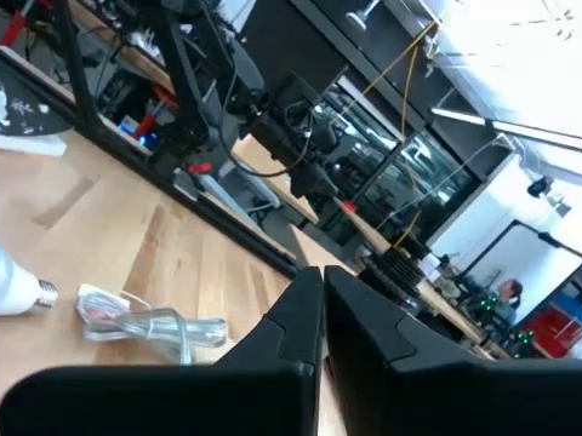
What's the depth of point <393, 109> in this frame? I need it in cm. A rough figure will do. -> 475 centimetres.
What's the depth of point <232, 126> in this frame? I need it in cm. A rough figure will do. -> 71 centimetres.
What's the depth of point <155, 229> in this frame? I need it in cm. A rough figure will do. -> 56 centimetres.
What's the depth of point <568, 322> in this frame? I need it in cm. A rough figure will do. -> 475 centimetres.
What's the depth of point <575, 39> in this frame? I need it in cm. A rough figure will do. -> 282 centimetres.
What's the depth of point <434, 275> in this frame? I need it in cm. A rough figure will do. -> 304 centimetres.
